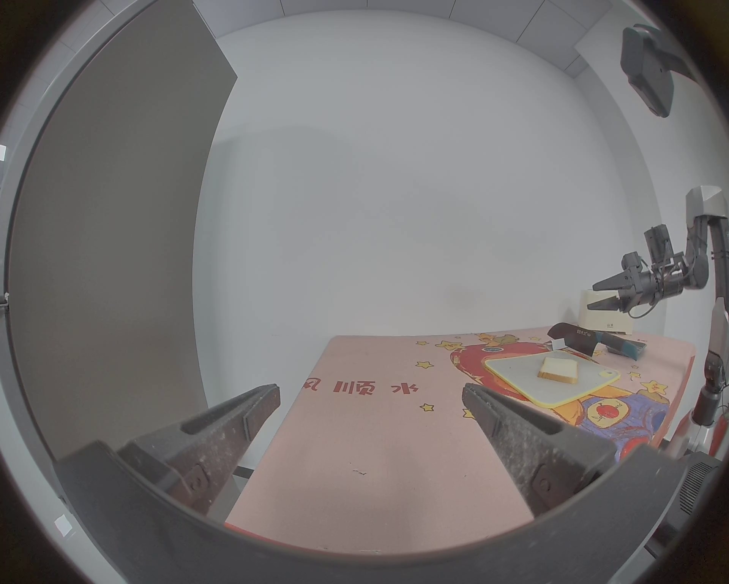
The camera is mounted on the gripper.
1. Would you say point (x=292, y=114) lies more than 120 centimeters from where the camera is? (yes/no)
No
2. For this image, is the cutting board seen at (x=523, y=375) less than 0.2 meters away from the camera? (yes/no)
No
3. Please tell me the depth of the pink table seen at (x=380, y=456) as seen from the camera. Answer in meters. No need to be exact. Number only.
0.16
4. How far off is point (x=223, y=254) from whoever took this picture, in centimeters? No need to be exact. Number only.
62
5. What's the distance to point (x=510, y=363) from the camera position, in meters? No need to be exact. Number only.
0.35
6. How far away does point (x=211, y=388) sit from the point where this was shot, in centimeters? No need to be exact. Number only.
63
